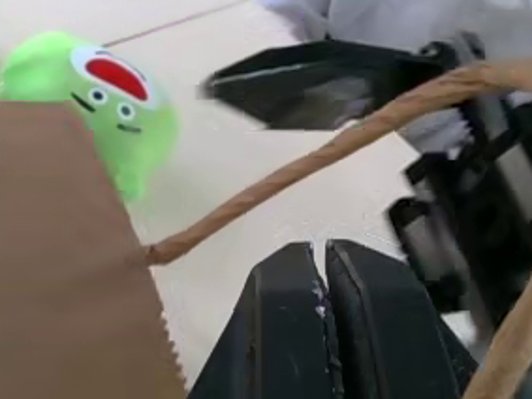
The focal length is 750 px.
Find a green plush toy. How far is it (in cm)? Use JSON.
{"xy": [125, 108], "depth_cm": 36.9}
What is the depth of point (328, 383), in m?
0.066
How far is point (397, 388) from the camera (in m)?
0.064
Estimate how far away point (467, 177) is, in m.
0.200
